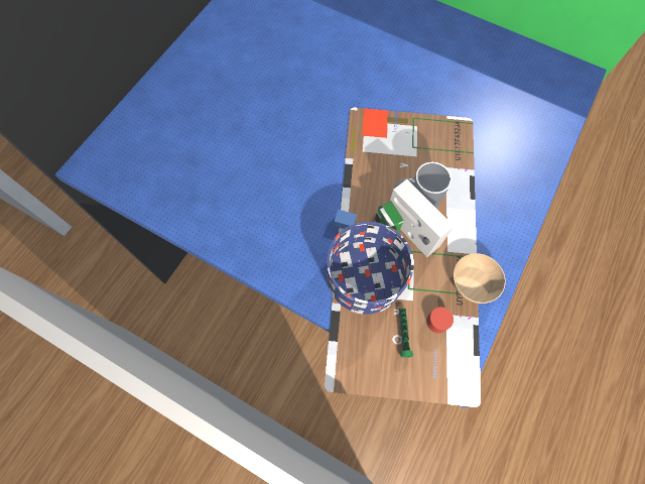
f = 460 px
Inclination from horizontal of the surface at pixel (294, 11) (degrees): 0
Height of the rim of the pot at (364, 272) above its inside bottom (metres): 0.090
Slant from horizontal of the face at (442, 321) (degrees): 0
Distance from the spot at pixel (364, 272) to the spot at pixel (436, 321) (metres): 0.175
